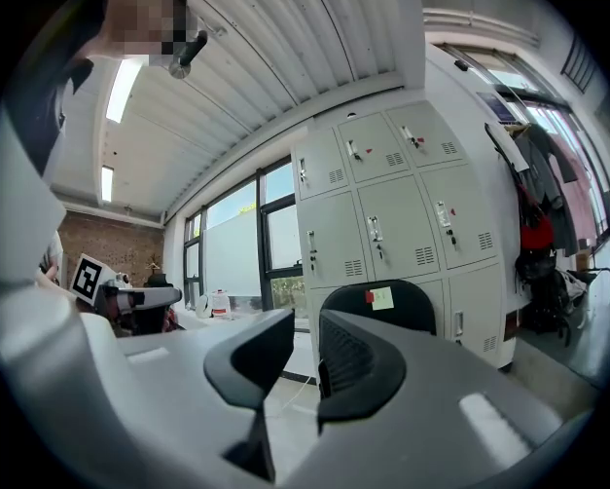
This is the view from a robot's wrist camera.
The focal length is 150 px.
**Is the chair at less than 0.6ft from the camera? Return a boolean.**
False

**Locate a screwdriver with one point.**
Can't see any screwdriver

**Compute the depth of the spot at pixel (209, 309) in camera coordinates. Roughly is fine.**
7ft

